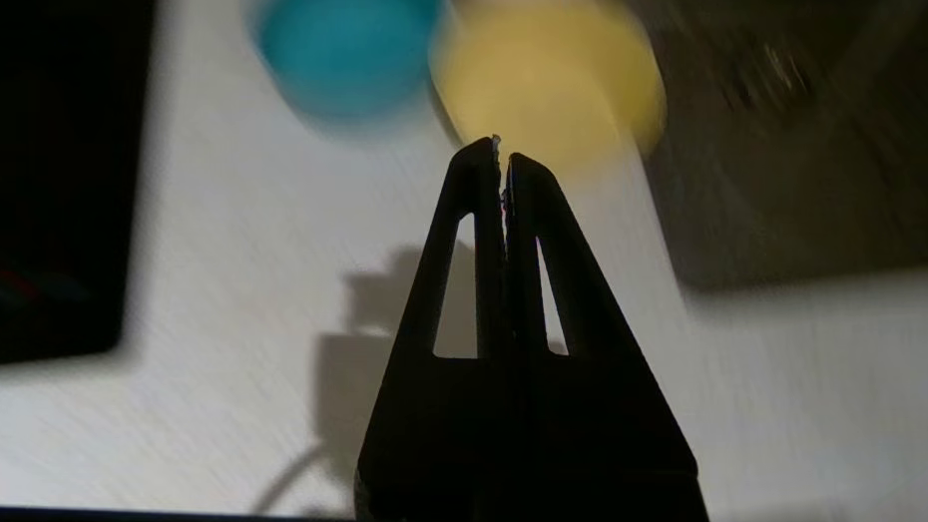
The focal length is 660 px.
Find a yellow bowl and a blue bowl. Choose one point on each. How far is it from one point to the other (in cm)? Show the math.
Yellow bowl: at (544, 67), depth ≈ 42.0 cm
Blue bowl: at (353, 10), depth ≈ 43.9 cm
Offset across the image ≈ 13.2 cm
Depth offset = 43.9 − 42.0 = 1.9 cm
Distance = √(offset across the image² + depth offset²) = √(13.2² + 1.9²) = 13.3 cm
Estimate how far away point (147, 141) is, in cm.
39.8
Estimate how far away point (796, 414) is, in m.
0.311
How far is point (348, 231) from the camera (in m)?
0.364
